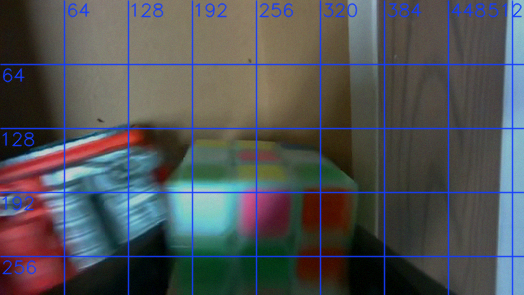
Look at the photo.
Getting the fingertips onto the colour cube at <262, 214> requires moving 0.0 in to the right, 0.8 in up and 0.3 in back.
